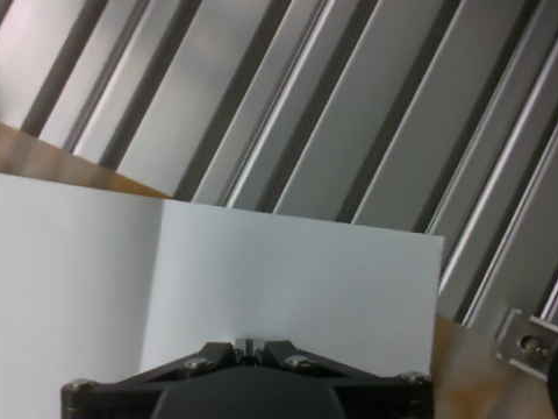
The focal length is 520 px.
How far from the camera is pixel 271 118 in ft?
0.878

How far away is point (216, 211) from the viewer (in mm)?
262

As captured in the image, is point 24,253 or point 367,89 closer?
point 24,253

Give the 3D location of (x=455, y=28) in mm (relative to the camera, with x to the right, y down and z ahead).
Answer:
(92, -95, 280)

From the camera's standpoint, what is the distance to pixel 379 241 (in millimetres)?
275

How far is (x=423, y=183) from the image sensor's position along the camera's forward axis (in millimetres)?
279

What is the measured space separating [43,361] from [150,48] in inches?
6.35

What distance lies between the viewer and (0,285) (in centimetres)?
24.8

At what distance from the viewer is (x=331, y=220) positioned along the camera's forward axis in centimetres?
27.3

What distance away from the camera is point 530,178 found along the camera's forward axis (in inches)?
11.32

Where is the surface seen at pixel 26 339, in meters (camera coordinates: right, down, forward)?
(-0.122, 0.062, 0.250)

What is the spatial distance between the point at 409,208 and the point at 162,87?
0.464 feet

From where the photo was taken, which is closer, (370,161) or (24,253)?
(24,253)

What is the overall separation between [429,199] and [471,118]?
49 millimetres

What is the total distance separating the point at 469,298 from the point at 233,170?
0.142 m

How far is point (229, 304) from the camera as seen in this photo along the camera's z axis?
0.865 ft

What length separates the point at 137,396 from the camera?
4.44 inches

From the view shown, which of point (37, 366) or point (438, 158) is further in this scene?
point (438, 158)

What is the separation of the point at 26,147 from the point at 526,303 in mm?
269

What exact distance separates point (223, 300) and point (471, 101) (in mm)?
166

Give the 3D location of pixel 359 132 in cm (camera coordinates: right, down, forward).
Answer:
(4.2, -4.0, 27.4)
